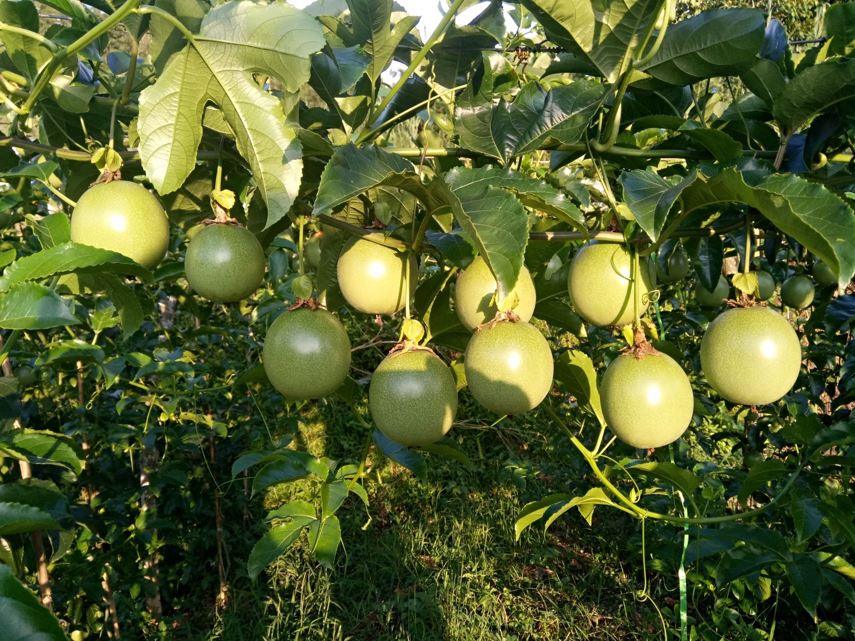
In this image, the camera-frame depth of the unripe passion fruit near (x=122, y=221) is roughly 57 cm.
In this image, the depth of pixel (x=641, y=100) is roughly 67 cm.
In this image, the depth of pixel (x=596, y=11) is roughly 57 cm.
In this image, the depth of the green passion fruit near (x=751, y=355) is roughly 58 cm.
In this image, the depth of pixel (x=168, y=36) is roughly 56 cm.
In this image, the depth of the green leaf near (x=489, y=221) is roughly 49 cm.
